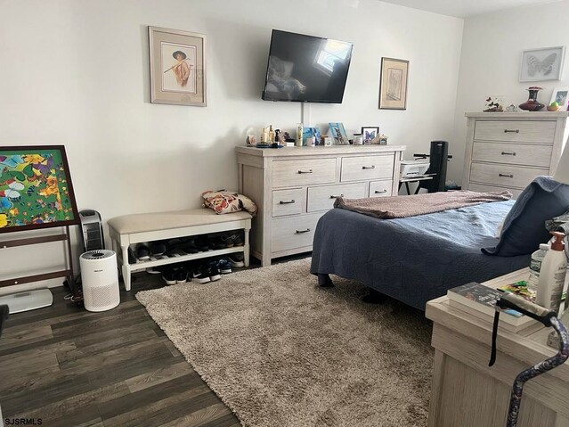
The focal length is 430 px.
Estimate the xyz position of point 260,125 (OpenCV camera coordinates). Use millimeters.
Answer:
(-221, -809, 3979)

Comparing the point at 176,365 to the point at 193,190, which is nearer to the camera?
the point at 176,365

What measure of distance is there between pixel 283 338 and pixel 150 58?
7.56 feet

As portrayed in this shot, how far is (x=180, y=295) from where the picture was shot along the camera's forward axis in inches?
120

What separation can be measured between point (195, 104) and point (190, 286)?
1483 mm

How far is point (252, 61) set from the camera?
12.5ft

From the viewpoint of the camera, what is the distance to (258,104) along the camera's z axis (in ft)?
12.9

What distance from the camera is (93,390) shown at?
201cm

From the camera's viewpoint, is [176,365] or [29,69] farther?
[29,69]

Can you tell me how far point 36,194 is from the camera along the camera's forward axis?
2806 millimetres

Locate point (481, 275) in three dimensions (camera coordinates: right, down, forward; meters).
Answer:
(0.94, 0.29, 2.07)

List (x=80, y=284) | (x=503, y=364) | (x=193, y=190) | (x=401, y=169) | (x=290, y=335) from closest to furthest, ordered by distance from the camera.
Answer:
(x=503, y=364) < (x=290, y=335) < (x=80, y=284) < (x=193, y=190) < (x=401, y=169)

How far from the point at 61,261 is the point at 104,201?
1.76 ft

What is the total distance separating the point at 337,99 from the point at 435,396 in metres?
3.33

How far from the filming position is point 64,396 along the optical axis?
1.96 metres

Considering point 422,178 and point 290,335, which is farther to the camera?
point 422,178

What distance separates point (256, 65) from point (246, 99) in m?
0.31

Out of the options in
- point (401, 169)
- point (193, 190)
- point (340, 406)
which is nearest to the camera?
point (340, 406)

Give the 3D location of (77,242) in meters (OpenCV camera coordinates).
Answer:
(-1.55, 0.22, 3.27)

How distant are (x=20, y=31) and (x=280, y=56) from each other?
193 cm

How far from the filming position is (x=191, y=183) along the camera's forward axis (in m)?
3.70

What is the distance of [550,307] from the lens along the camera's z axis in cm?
122

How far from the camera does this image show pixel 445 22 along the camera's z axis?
16.6 ft
